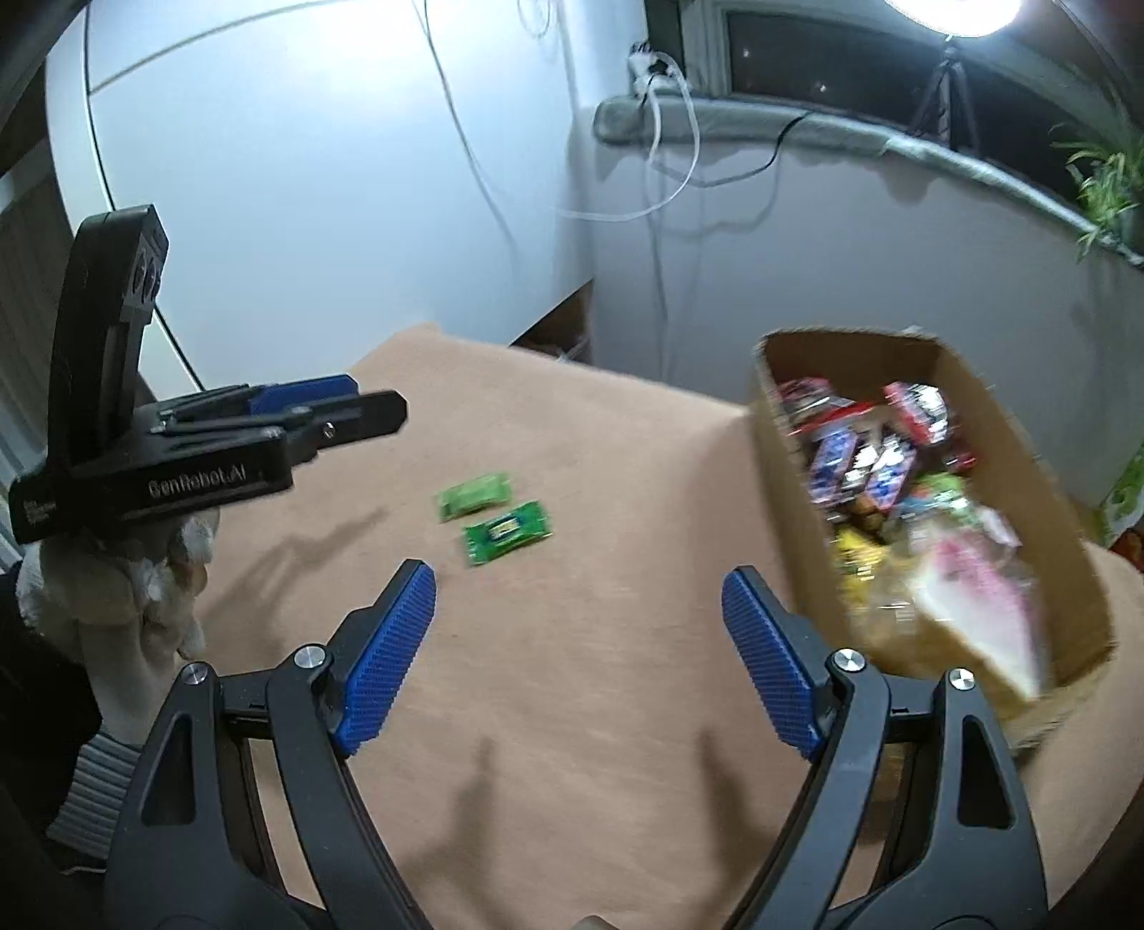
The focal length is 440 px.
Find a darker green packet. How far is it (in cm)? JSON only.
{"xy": [505, 534], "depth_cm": 23.9}
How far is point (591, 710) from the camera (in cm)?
17.3
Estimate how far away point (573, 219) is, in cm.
64.4
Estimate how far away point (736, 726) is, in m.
0.157
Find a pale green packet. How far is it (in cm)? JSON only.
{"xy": [472, 494], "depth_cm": 26.2}
